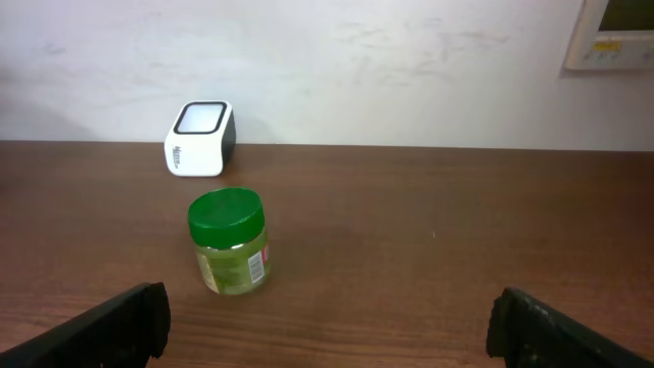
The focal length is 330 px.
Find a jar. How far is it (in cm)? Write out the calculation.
Position in the image: (226, 213)
Opposite edges: (220, 189), (239, 293)
Span in pixels = √((239 - 220)² + (293 - 189)²) = 106 px
Real span ≈ 10.0 cm
Depth = focal length · real span / span in pixels = 330 · 10.0 / 106 = 31.1 cm
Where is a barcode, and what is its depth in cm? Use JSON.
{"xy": [255, 262], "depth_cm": 30.4}
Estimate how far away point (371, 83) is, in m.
0.569
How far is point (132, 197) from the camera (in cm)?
47.8
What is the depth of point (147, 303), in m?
0.087
